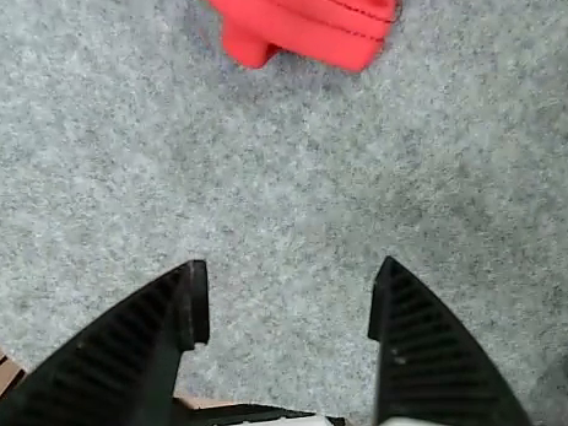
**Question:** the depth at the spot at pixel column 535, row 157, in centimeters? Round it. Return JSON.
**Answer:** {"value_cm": 21}

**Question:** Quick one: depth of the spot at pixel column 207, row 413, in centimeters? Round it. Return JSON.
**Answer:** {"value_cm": 25}

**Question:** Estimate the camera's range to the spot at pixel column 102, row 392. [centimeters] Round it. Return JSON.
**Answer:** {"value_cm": 9}

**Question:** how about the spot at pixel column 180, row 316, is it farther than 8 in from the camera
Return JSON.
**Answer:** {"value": false}

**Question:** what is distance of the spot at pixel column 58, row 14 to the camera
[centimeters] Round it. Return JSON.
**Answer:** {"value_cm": 18}

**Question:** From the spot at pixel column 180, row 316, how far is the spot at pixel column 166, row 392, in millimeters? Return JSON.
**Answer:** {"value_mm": 16}

